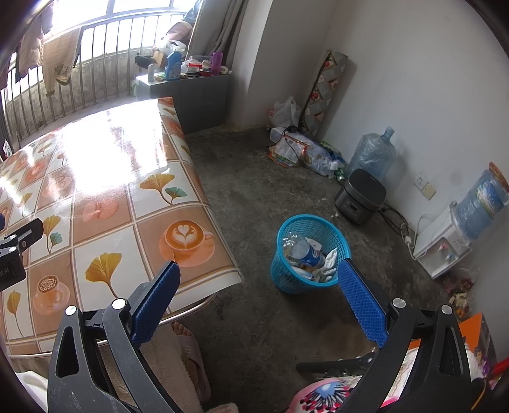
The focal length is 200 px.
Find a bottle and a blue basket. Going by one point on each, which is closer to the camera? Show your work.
Bottle: at (297, 248), depth ~ 55.9 cm
Blue basket: at (313, 227), depth ~ 68.7 cm
Compare the depths: 55.9 < 68.7
Answer: bottle
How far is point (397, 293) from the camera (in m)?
0.77
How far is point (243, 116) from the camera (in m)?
1.32
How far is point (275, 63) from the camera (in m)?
1.09
